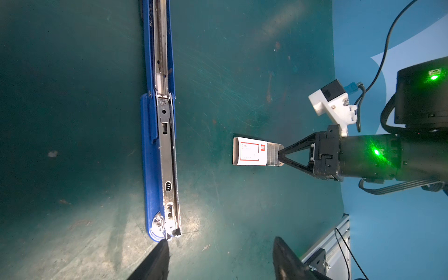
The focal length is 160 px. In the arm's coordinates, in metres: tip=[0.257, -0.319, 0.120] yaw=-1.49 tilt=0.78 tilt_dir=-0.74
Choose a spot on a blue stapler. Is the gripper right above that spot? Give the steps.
Blue stapler: at (160, 150)
Spot straight below the gripper: (173, 213)
Offset right in the image ≈ -0.013 m
Offset up in the image ≈ 0.057 m
Image right, in the arm's axes = (cos(yaw), sin(yaw)) = (cos(-1.49), sin(-1.49)) = (0.081, -0.997)
Image up, in the arm's axes = (-sin(yaw), cos(yaw)) = (0.997, 0.081)
Move = offset right × image right + offset up × image up = -0.013 × (0.081, -0.997) + 0.057 × (0.997, 0.081) = (0.056, 0.018) m
New position = tip + move = (0.257, -0.319) + (0.056, 0.018) = (0.313, -0.301) m
Length of the move = √(0.056² + 0.018²) = 0.059 m
Lined up (within 0.02 m)? 0.059 ≥ 0.02, so no
